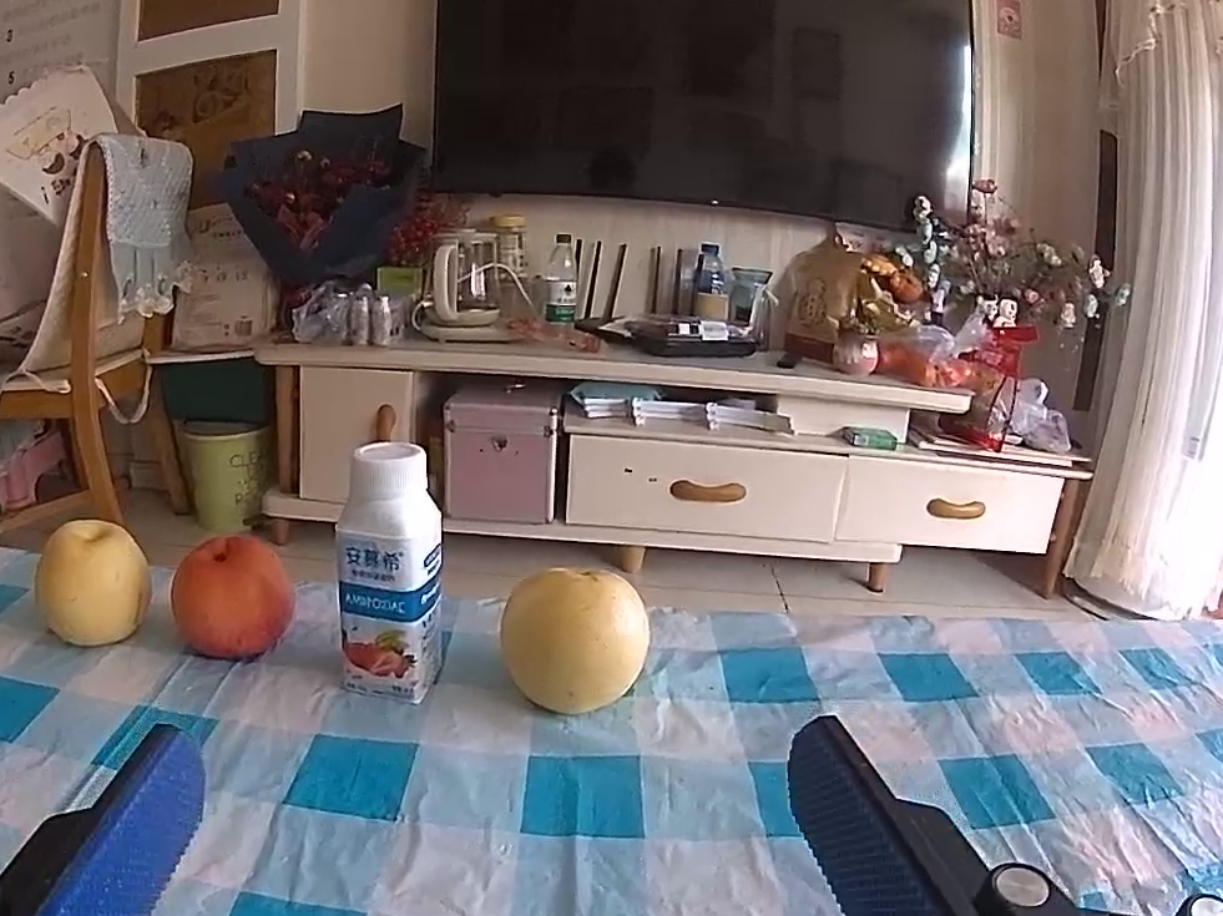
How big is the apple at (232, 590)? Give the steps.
True span ≈ 7.3 cm
Edges: (232, 536), (232, 658)
Span in pixels = 658 − 536 = 122 px
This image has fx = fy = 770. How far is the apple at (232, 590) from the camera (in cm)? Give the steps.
Distance = focal length × true span ÷ span in pixels = 770 × 7.3 ÷ 122 = 46.1 cm
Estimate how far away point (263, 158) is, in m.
1.506
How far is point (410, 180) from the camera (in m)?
1.469
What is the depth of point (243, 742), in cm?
37.4
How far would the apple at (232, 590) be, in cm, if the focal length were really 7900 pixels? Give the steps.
Distance = focal length × true span ÷ span in pixels = 7900 × 7.3 ÷ 122 = 472.7 cm
